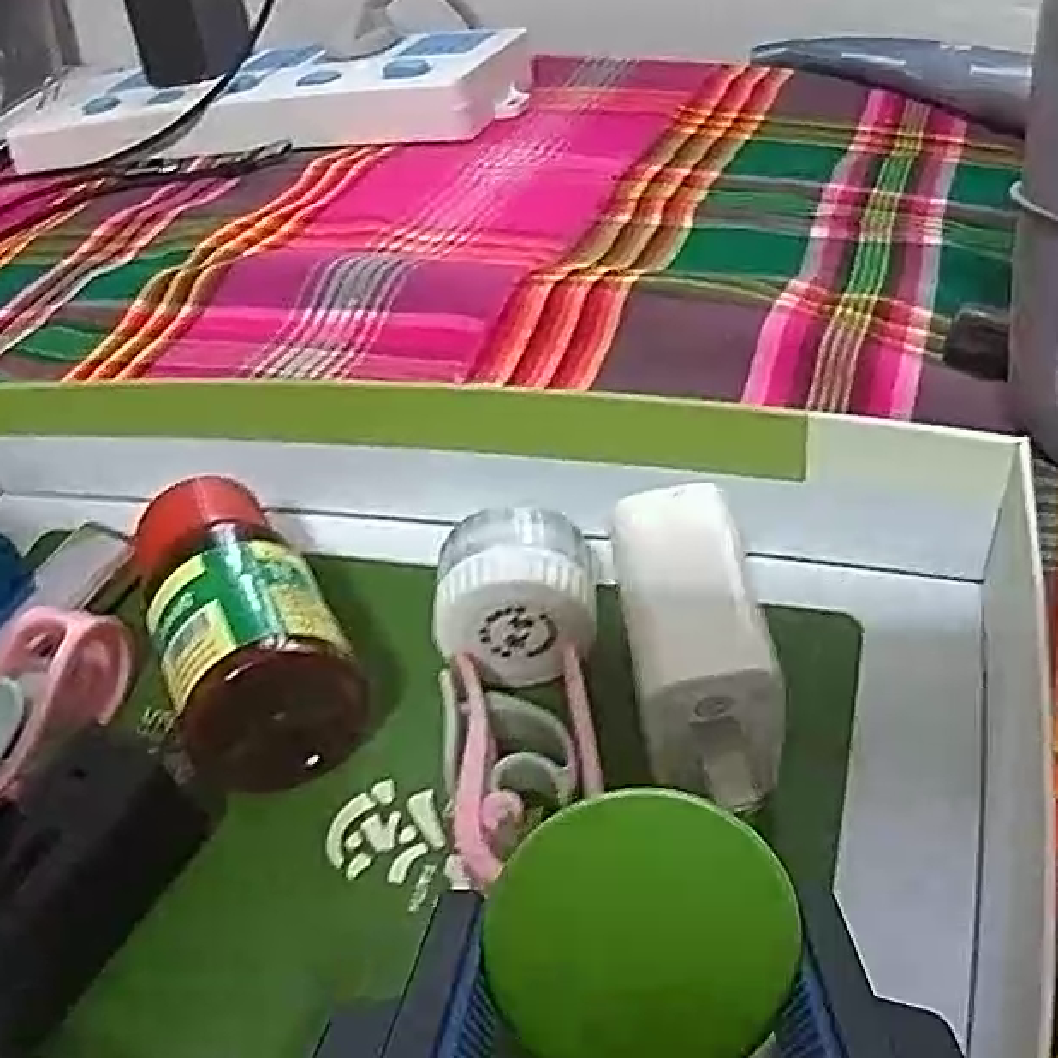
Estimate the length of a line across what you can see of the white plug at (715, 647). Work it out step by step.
Physical span ~ 1.9 cm
Endpoints: (632, 663), (770, 638)
Apparent span = sqrt((770 - 632)**2 + (663 - 638)**2) = 140 px
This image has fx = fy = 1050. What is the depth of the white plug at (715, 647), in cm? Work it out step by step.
Depth = focal length * physical span / apparent span = 1050 * 1.9 / 140 = 14.2 cm
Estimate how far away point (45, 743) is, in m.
0.163
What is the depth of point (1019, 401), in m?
0.208
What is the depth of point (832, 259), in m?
0.283
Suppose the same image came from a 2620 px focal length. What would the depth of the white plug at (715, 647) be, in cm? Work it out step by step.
Depth = focal length * physical span / apparent span = 2620 * 1.9 / 140 = 35.6 cm
